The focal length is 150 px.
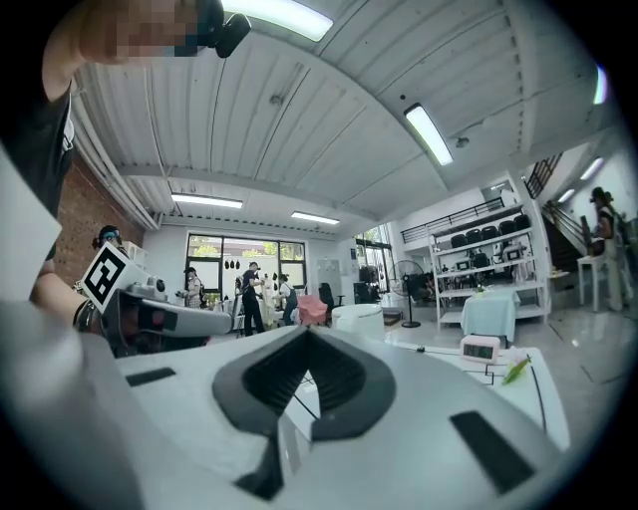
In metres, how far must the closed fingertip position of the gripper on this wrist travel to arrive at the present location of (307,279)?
4.859

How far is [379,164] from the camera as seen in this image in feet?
6.821

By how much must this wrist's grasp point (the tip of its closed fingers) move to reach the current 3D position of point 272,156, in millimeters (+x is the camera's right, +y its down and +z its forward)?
(-545, -1421, 1740)

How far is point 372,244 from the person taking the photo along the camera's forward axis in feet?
17.371

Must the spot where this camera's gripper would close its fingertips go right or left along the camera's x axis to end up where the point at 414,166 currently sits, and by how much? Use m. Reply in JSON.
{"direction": "right", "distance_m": 1.730}

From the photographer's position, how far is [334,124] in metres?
1.407

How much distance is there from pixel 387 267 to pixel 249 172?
524.4 cm

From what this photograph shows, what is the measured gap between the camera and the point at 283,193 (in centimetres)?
252.7

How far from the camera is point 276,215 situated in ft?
11.874

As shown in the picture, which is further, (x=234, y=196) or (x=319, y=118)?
(x=234, y=196)

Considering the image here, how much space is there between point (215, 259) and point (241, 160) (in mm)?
2835

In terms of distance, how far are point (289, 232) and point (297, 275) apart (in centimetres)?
143.2

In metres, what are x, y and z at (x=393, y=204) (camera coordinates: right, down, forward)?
(2.010, -1.246, 3.368)

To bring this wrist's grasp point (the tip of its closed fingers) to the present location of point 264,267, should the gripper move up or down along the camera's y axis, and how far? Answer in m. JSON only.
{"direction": "down", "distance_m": 0.328}

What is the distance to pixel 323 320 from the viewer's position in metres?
3.544

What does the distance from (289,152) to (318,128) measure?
52.2 centimetres

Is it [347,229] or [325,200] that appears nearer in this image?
[325,200]

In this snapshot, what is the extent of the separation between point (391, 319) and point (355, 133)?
3.619 m

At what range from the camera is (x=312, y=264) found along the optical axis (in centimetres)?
477.8

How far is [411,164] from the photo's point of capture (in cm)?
200.8

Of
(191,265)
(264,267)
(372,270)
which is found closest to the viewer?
(191,265)

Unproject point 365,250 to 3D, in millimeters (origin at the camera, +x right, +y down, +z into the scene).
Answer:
(1919, -153, 5259)

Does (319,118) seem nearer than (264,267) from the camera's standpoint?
Yes

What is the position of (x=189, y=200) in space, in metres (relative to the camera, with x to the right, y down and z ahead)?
(-1.957, -0.867, 1.939)

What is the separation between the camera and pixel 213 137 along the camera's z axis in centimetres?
136.3

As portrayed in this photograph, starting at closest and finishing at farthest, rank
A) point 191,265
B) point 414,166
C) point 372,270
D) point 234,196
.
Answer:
point 414,166 < point 234,196 < point 191,265 < point 372,270

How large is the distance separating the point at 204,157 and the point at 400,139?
2688 millimetres
